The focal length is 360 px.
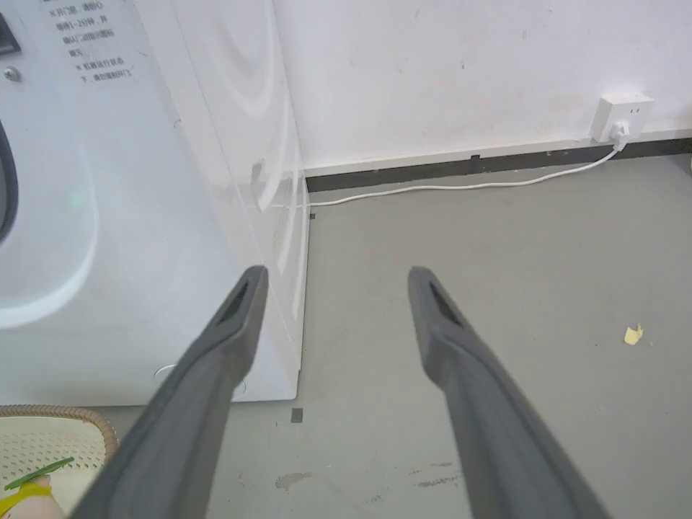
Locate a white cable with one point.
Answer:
[460,187]

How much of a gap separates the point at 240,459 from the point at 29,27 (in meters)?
0.492

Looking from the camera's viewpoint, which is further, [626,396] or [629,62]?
[629,62]

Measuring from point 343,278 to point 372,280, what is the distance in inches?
2.21

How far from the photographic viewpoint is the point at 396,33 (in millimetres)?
671

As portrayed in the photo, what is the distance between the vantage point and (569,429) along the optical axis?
45.8 centimetres

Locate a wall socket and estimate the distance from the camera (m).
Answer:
(622,115), 0.803 m

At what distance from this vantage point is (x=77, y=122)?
22.4 cm

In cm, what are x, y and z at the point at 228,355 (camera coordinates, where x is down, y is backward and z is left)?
(2.5, -8.8, 3.0)

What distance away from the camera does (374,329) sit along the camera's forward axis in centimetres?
59.6

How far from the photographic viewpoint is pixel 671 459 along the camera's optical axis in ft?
1.382

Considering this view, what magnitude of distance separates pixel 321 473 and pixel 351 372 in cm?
15.2

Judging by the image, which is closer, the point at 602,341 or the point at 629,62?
the point at 602,341

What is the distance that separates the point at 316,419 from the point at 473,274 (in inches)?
15.14

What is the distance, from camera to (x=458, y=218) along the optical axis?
30.50 inches

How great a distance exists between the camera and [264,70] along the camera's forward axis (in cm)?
51.8

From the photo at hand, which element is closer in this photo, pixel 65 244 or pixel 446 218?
pixel 65 244

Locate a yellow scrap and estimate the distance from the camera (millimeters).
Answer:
(632, 334), 549 millimeters

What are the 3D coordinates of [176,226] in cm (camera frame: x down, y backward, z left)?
(-2.7, -27.8, 13.6)

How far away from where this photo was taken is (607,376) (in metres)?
0.506
